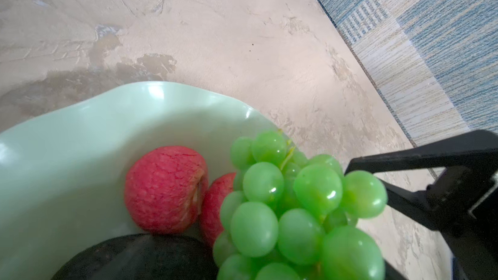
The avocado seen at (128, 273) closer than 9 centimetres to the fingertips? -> Yep.
